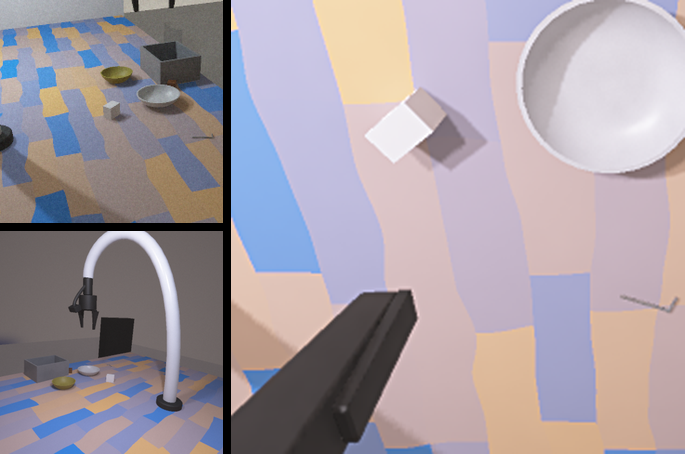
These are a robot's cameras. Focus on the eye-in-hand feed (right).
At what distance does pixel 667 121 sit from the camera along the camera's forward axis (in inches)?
10.75

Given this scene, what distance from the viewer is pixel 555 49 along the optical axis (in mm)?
274

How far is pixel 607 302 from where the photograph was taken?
1.244ft

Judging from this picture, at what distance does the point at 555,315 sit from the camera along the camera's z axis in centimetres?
39.9

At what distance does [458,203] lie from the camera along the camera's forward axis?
1.187 ft
